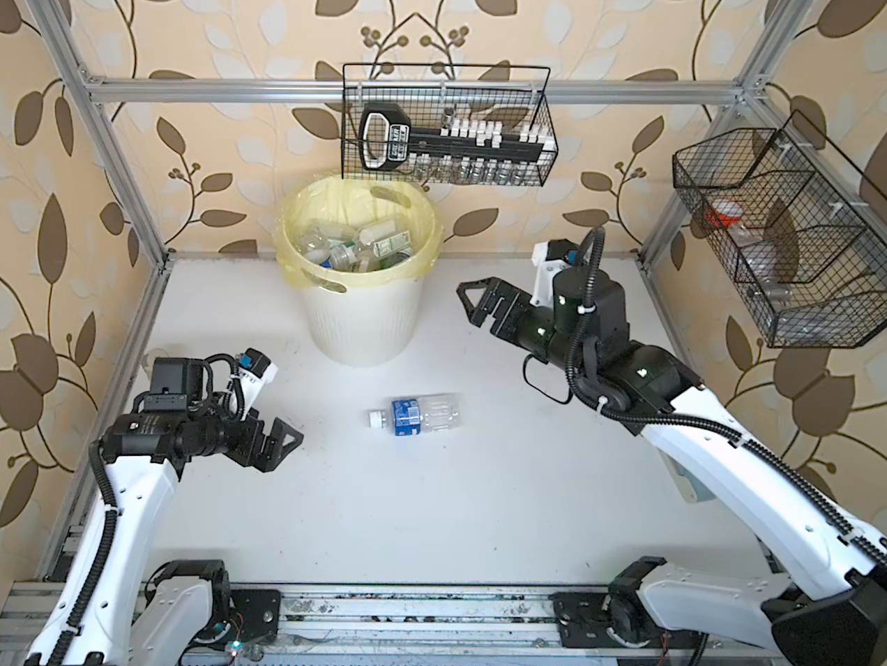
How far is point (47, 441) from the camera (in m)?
0.861
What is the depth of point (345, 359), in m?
1.039
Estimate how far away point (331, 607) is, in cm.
76.6
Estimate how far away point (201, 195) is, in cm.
113.3
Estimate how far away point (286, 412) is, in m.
0.971
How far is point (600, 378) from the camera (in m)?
0.524
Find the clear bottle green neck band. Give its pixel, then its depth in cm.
(399, 244), 95.7 cm
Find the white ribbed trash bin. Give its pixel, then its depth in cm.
(364, 325), 91.9 cm
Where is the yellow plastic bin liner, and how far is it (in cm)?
(355, 200), 99.4 cm
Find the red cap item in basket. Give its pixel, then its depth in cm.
(727, 213), 81.7 cm
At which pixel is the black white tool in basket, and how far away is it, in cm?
(388, 140), 84.8 cm
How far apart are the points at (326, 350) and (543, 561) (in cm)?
53.7
